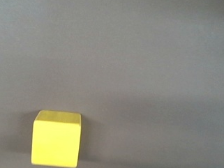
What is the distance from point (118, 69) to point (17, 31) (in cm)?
12.2

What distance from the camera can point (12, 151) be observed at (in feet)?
1.048

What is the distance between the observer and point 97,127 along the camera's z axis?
0.327 meters

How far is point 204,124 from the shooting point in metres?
0.341

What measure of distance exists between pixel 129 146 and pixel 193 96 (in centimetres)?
9.7

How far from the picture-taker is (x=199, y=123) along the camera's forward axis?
1.116ft

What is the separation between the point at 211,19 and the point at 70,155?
0.706 feet

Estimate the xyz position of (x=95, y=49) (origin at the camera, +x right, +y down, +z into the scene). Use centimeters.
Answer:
(-2.0, -3.9, 31.5)

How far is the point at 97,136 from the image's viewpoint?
32.9cm

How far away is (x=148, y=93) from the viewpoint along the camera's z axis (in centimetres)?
32.8

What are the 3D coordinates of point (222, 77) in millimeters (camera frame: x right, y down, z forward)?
(127, -6, 335)

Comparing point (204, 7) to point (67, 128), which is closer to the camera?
point (67, 128)

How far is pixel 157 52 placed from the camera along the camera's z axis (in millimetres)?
323

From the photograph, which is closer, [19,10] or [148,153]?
[19,10]

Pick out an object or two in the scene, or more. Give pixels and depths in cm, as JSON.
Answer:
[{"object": "block", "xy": [55, 138], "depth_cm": 27.4}]

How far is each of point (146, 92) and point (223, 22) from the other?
0.369 feet

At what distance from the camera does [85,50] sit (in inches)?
12.34
